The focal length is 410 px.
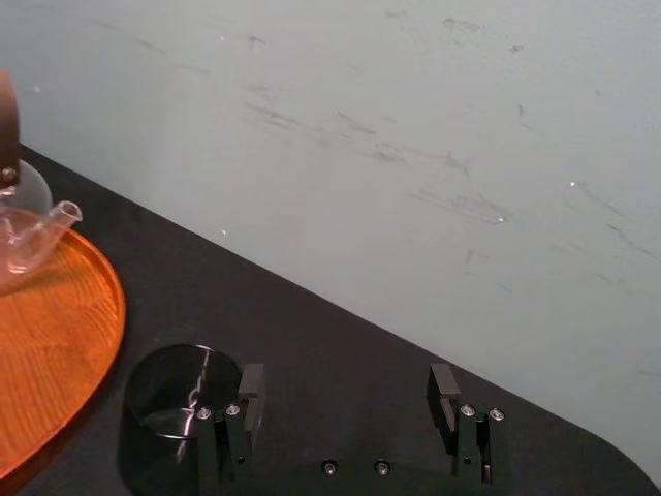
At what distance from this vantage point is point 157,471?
0.692 feet

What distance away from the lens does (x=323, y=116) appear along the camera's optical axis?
39.5 cm

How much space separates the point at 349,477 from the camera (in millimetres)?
121

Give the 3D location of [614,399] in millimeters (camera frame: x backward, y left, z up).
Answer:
(-414, -289, -149)

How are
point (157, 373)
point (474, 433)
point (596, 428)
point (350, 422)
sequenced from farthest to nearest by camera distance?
point (596, 428) > point (350, 422) > point (157, 373) > point (474, 433)

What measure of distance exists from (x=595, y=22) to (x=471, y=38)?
0.293 ft

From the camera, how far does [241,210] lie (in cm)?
46.0

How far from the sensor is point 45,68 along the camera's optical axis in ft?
1.581

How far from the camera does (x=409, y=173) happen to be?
390 millimetres

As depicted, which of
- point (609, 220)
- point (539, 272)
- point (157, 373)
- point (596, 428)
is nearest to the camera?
point (157, 373)

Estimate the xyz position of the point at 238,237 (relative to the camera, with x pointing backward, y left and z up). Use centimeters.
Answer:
(-47.3, 11.0, 2.0)

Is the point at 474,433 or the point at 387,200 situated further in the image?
the point at 387,200

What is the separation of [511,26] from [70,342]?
41.4cm

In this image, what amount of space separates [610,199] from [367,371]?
261mm

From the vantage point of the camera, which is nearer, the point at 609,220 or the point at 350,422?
the point at 350,422

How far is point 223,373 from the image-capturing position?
0.853ft

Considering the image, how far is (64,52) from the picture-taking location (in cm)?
46.5

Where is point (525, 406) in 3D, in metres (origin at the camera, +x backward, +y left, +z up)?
(-0.418, -0.199, -0.158)

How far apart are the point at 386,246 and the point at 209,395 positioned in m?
0.231

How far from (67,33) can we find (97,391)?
16.42 inches

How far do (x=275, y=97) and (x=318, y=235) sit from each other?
0.146 meters

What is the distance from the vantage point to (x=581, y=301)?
386 mm

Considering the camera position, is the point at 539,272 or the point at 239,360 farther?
the point at 539,272
